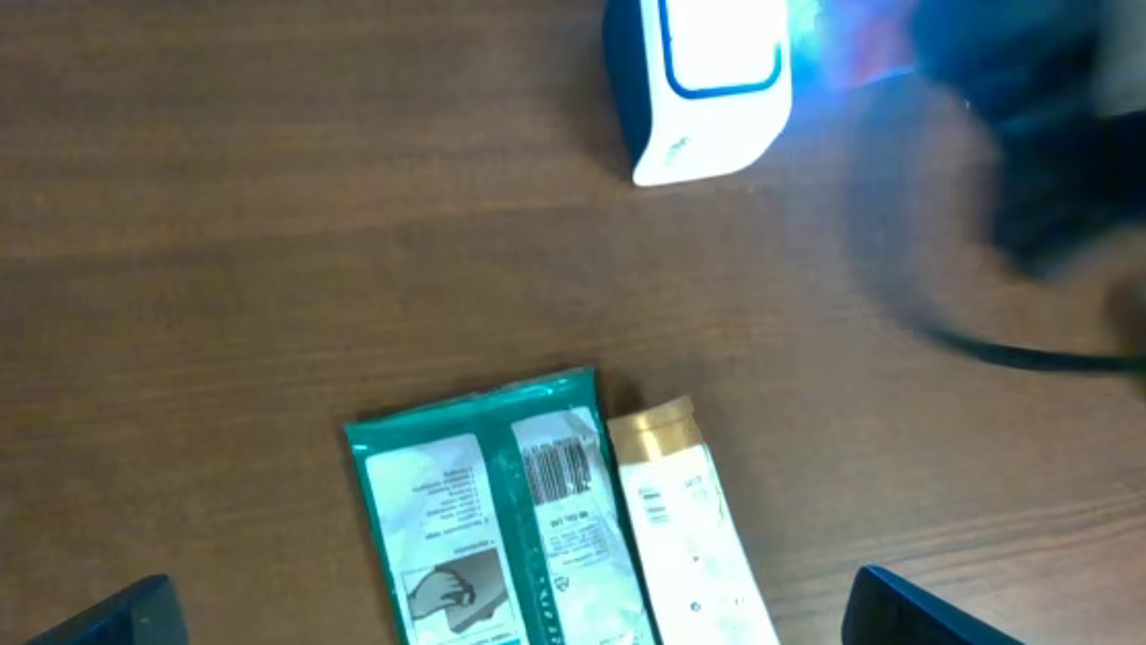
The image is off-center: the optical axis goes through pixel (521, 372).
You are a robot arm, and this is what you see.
Write the position of the pale green packet relative to the camera as x, y, z, in cm, using the axes x right, y down, z forward.
(-2.0, 5.1, 36.4)
position of the barcode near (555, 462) wrt camera, x right, y down, z forward, units cm?
(1.9, 5.0, 37.3)
